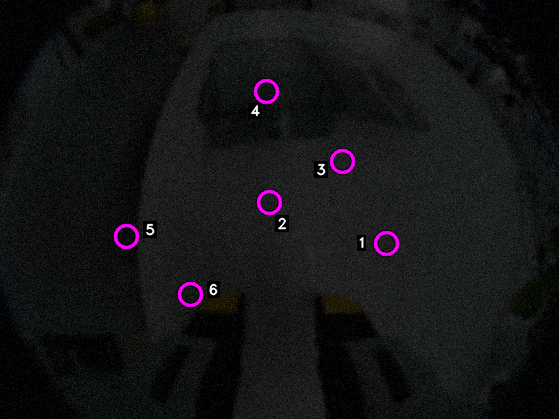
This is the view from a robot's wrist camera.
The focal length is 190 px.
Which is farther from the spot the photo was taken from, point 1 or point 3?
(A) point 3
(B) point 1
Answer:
A
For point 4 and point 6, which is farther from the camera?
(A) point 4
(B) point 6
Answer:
A
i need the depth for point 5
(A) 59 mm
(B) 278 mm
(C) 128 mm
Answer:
C
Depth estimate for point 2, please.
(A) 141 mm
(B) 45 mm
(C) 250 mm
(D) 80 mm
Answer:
A
